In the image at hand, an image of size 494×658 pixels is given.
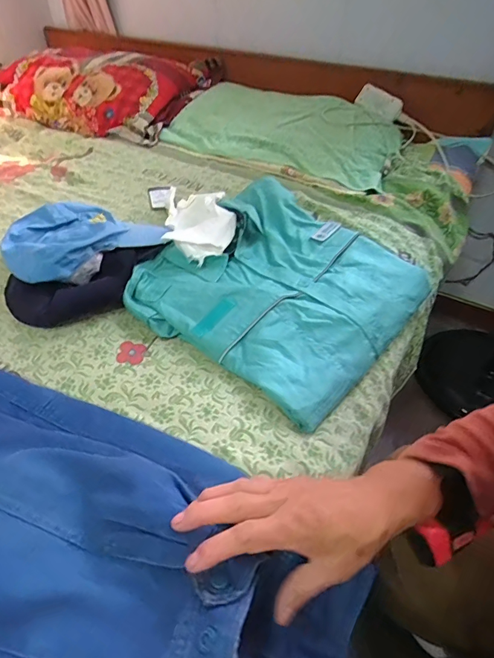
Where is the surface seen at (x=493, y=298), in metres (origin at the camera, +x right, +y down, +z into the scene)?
(0.835, -0.103, 1.367)

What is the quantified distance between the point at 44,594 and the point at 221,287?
15.77 inches

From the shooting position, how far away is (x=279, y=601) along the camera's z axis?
0.307 metres

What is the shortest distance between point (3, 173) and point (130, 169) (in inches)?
11.04

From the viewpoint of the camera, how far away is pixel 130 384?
49.4cm

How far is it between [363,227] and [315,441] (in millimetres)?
475

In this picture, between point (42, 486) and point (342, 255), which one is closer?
point (42, 486)

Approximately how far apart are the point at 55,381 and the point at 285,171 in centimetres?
68.5

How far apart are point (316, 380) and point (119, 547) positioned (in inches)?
10.90

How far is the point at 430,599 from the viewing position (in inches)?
17.72

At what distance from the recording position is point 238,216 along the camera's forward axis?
2.161 feet

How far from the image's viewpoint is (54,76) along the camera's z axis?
3.814 feet

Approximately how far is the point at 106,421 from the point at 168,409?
0.070 meters

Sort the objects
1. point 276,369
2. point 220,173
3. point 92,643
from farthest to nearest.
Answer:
point 220,173 > point 276,369 > point 92,643

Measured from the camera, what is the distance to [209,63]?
1261 mm

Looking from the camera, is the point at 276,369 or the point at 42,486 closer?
the point at 42,486

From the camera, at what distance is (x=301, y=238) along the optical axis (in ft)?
2.202

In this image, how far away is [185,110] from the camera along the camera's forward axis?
3.576ft

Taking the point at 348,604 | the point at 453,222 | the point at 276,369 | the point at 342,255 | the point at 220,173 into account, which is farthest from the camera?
the point at 220,173

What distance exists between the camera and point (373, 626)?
2.396ft

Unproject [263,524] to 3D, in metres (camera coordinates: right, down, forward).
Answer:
(0.012, 0.144, 0.298)

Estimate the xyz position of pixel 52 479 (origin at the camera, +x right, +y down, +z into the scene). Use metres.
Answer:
(-0.169, 0.130, 0.350)
